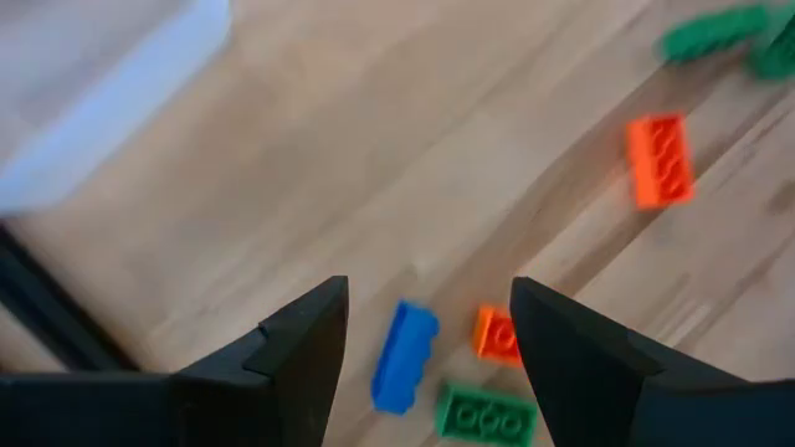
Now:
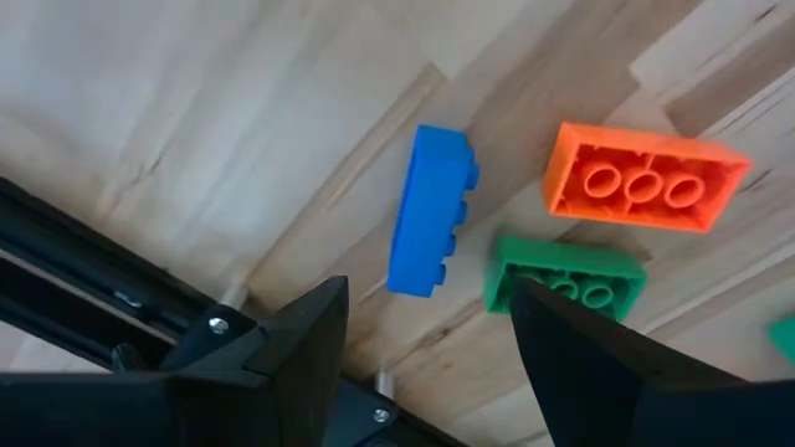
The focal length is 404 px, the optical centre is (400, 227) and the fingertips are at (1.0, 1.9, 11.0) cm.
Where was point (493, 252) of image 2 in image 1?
[441, 394]
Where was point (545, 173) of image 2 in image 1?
[473, 335]
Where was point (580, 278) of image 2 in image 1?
[500, 409]
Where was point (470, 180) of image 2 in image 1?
[434, 330]
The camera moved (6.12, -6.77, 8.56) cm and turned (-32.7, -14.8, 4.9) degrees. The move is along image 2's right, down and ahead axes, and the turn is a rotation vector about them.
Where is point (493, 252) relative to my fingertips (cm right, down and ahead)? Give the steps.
In image 1: (441, 394)
Lens distortion: small
With the camera's turn undone = (441, 394) rotated by (32.7, 14.8, -4.9) degrees = (553, 147)
Shift in y = 147 - 252 = -105 px
Pixels from centre = 147 - 227 = -80 px
Depth = (focal length * move down - pixels from centre * move ahead) / shift = (404 * (-6.77) - (-80) * 8.56) / (-105) = (-2735.08 - (-684.8)) / (-105) = -2050.28 / (-105) = 19.5 cm
Right of the camera = (x - centre x) * depth / focal length = (493 - 400) * 19.5 / 404 = 4.5 cm
Down from the camera = (y - centre y) * depth / focal length = (252 - 227) * 19.5 / 404 = 1.2 cm
Offset = (right, down, depth) - fingertips = (4.5, 1.2, 19.5) - (1.0, 1.9, 11.0) = (3.5, -0.7, 8.5) cm
Would closing now pinch that exact spot? no
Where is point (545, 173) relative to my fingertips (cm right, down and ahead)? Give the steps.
In image 1: (473, 335)
Lens distortion: small
With the camera's turn undone = (473, 335) rotated by (32.7, 14.8, -4.9) degrees = (594, 83)
Shift in y = 83 - 173 = -90 px
Pixels from centre = 83 - 227 = -144 px
Depth = (focal length * move down - pixels from centre * move ahead) / shift = (404 * (-6.77) - (-144) * 8.56) / (-90) = (-2735.08 - (-1232.64)) / (-90) = -1502.44 / (-90) = 16.7 cm
Right of the camera = (x - centre x) * depth / focal length = (545 - 400) * 16.7 / 404 = 6.0 cm
Down from the camera = (y - centre y) * depth / focal length = (173 - 227) * 16.7 / 404 = -2.2 cm
Offset = (right, down, depth) - fingertips = (6.0, -2.2, 16.7) - (1.0, 1.9, 11.0) = (5.0, -4.1, 5.7) cm
Would closing now pinch that exact spot? no
